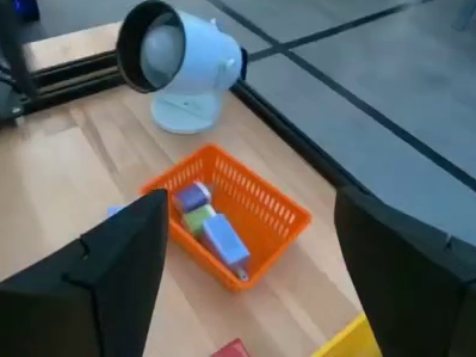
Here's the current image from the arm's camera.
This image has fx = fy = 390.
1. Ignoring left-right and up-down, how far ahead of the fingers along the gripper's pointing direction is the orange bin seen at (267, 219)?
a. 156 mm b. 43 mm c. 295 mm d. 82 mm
c
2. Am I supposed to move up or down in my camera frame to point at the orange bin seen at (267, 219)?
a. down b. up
a
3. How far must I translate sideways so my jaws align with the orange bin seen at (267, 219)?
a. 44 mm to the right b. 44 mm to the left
a
